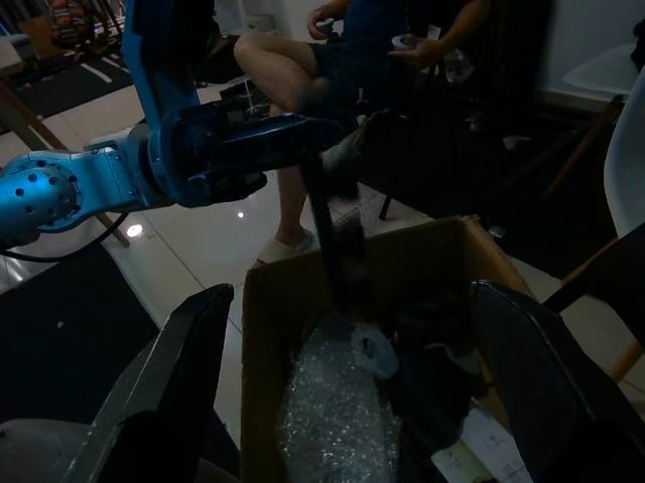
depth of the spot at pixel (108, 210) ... 26.4 centimetres.
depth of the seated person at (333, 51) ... 114.7 centimetres.
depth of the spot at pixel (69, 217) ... 25.9 centimetres.
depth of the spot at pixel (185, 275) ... 133.2 centimetres.
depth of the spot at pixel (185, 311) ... 9.1 centimetres.
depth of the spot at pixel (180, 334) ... 8.1 centimetres.
